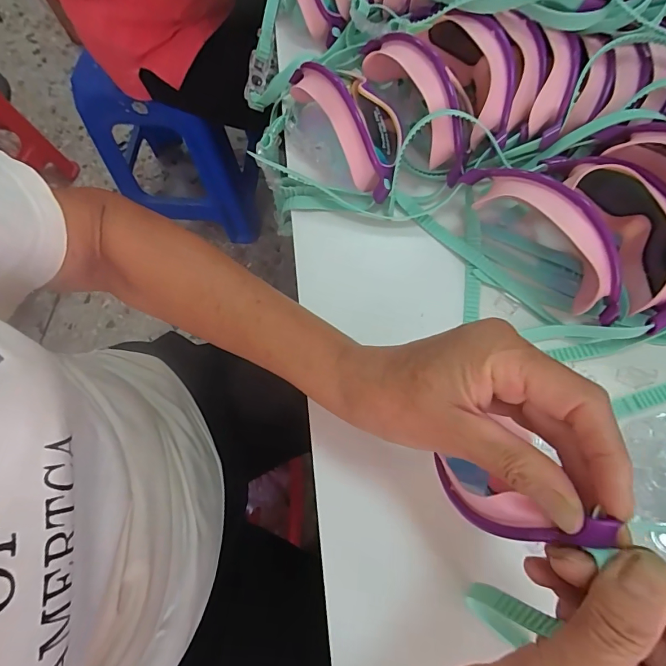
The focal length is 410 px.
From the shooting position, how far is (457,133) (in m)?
0.33

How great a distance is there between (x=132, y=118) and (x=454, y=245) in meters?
0.82

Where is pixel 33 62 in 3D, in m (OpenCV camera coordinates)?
(-1.005, -0.907, 1.370)

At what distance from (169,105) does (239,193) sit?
299 millimetres

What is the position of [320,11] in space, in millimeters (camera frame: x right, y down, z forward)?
(-12, -314, 399)

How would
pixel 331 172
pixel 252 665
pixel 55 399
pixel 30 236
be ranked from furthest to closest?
pixel 252 665 > pixel 331 172 > pixel 30 236 > pixel 55 399

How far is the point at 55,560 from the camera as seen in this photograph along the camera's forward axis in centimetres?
19.8

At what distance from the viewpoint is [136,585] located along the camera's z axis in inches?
11.43

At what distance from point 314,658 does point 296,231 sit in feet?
1.41

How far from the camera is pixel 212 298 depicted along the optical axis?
0.924 ft

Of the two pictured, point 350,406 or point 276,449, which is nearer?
point 350,406

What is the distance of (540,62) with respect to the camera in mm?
327

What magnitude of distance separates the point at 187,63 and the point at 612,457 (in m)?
0.83

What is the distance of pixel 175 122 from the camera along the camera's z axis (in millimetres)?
839

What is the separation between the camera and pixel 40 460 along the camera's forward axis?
7.98 inches

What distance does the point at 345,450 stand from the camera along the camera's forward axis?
29.3 centimetres

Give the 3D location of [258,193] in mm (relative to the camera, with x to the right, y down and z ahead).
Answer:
(-198, -369, 1080)

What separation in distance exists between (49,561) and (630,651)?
0.25 metres

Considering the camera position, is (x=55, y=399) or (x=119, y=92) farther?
(x=119, y=92)

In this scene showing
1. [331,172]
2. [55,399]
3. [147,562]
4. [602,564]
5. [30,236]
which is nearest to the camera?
[602,564]

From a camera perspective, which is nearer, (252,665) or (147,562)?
(147,562)

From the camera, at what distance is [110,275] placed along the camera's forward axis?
30.8 cm

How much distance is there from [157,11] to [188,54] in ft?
0.23
